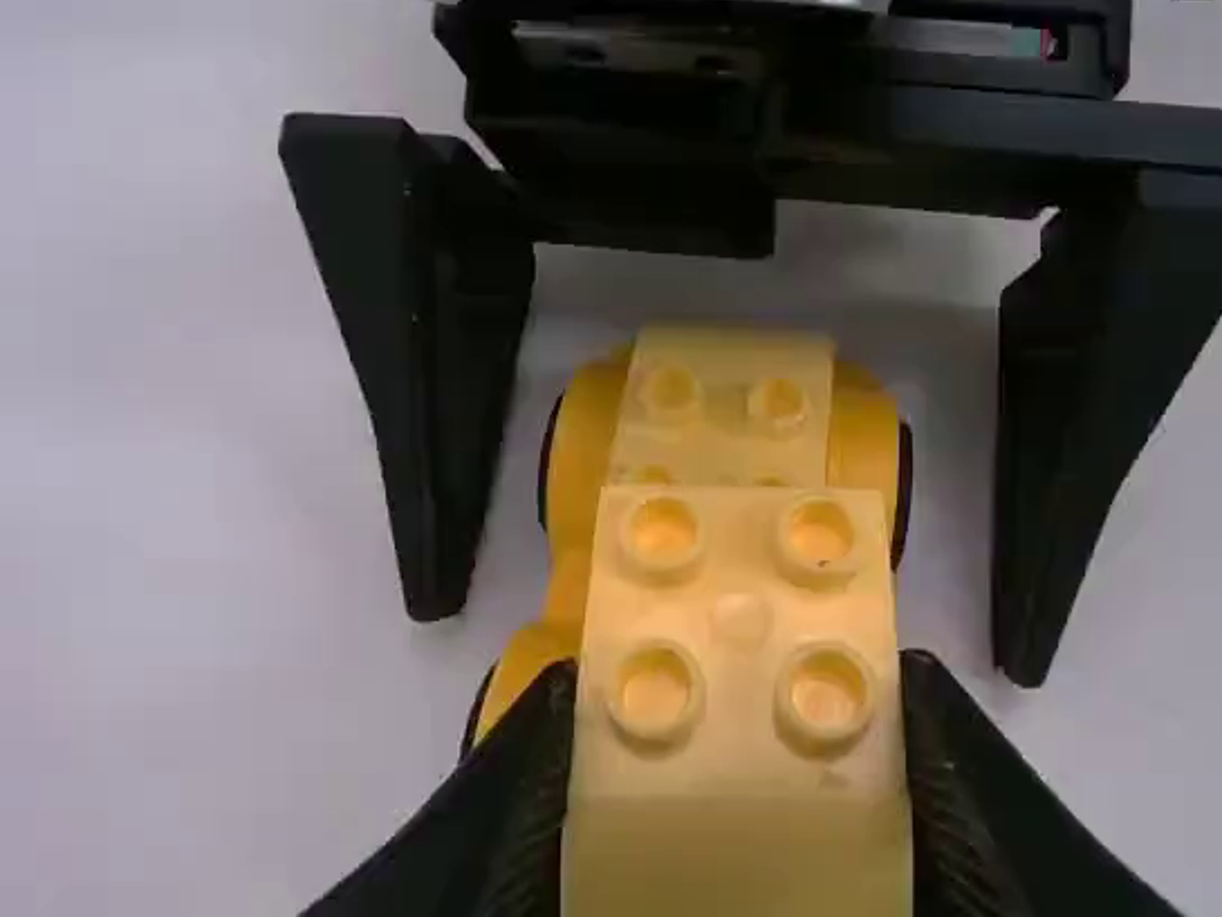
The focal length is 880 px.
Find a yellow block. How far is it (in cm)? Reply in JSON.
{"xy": [741, 781], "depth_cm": 8.0}
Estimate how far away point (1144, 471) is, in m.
0.17
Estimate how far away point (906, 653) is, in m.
0.09
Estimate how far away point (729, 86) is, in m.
0.14
